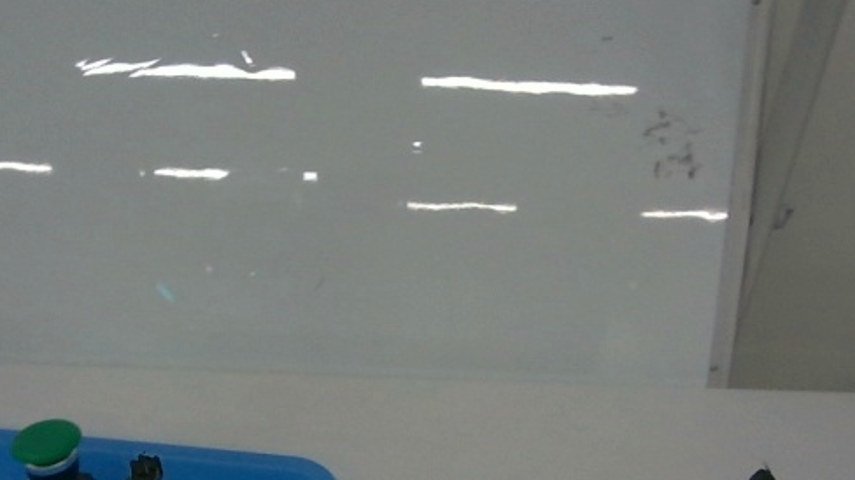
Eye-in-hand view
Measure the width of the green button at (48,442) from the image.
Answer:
Best guess: 4 cm.
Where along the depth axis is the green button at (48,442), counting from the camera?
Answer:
Roughly 40 cm from the viewpoint.
